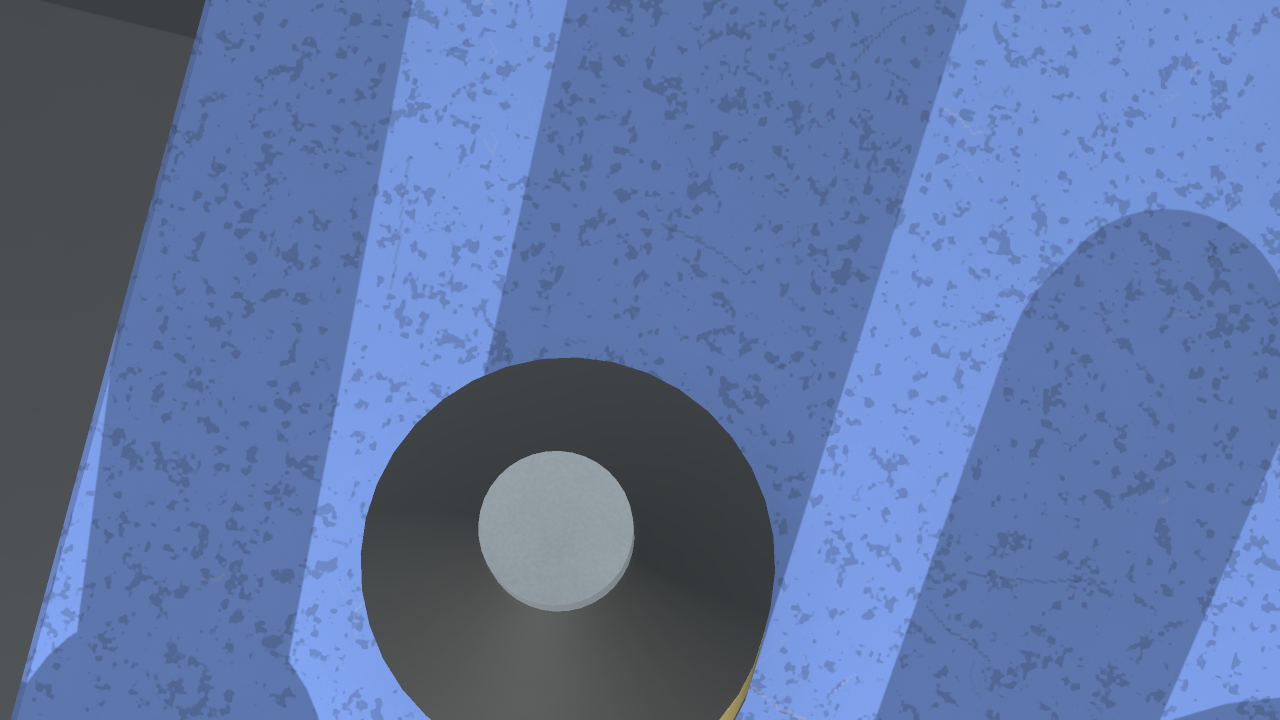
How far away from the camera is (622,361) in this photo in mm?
1119

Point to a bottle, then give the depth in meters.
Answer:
(569,552), 0.800 meters

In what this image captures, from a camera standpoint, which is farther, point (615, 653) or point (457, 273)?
point (457, 273)

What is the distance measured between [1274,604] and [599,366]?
29.6 centimetres

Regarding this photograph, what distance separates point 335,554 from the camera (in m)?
1.11

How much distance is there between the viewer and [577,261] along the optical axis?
112.2 cm

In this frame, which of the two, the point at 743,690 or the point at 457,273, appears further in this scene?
the point at 457,273

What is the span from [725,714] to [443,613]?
135mm

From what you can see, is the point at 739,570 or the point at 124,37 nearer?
the point at 739,570

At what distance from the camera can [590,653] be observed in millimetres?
835

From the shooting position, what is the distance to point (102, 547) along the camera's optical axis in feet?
3.65

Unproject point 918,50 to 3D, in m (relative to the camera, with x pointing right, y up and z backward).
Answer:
(0.076, 0.084, -1.129)

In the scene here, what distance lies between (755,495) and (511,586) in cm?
9.3

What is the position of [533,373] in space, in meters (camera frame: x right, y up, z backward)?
(-0.023, -0.003, -0.877)

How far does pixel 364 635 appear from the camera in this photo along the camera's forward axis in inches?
43.68

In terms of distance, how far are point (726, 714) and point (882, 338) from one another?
0.583 feet

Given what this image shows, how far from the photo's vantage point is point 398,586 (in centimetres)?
86.2

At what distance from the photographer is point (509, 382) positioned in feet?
2.87
